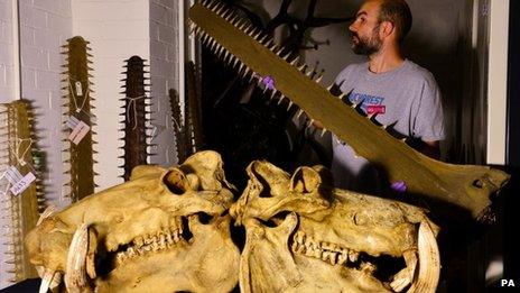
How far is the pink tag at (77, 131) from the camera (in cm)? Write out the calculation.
Edge pixels: (86, 123), (71, 142)
True size: about 14.3 cm
Size in pixels = sqrt((86 - 71)^2 + (142 - 123)^2) = 24 px
Focal length: about 530 px
Distance = focal length * true size / size in pixels = 530 * 14.3 / 24 = 315.8 cm
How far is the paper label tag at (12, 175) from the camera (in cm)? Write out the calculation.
Edge pixels: (13, 165), (0, 179)
True size: about 9.9 cm
Size in pixels = sqrt((13 - 0)^2 + (179 - 165)^2) = 19 px
Distance = focal length * true size / size in pixels = 530 * 9.9 / 19 = 276.2 cm
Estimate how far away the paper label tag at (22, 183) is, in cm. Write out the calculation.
Edge pixels: (11, 193), (34, 175)
True size: about 15.2 cm
Size in pixels = sqrt((34 - 11)^2 + (193 - 175)^2) = 29 px
Distance = focal length * true size / size in pixels = 530 * 15.2 / 29 = 277.8 cm
